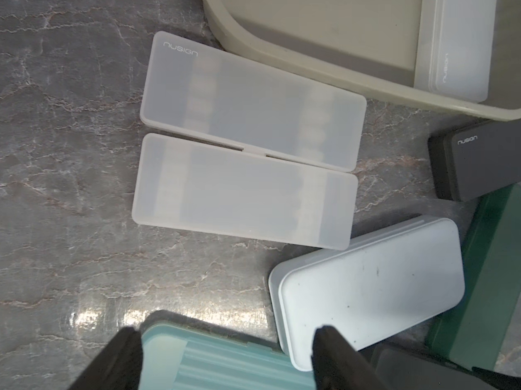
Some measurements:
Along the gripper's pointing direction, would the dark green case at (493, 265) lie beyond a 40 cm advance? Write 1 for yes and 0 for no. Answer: 0
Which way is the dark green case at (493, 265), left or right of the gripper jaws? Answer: right
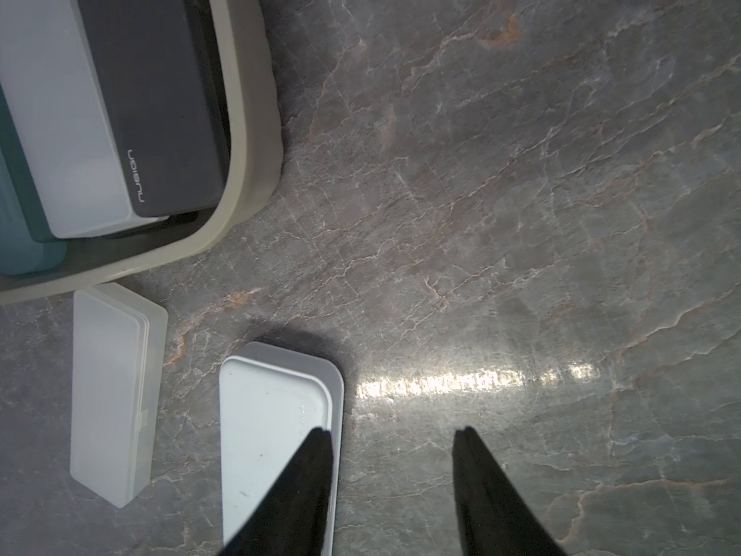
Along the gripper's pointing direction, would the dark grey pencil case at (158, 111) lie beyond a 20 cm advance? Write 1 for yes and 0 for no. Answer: 0
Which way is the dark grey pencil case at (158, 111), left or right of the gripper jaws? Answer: left
